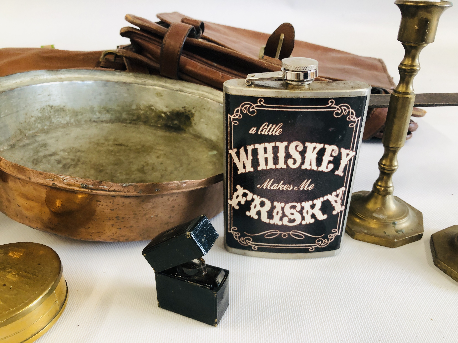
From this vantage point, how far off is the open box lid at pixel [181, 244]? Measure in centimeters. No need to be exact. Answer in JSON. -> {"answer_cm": 36}
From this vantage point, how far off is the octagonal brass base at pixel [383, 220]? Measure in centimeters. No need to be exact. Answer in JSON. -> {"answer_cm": 46}
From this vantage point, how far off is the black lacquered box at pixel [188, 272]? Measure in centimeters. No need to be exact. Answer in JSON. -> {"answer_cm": 38}
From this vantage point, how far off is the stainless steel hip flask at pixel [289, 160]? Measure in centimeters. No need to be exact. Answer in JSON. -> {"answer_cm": 41}
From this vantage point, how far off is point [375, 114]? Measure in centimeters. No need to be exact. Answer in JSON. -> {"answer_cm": 60}
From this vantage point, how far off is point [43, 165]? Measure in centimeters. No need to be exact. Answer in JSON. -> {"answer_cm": 50}
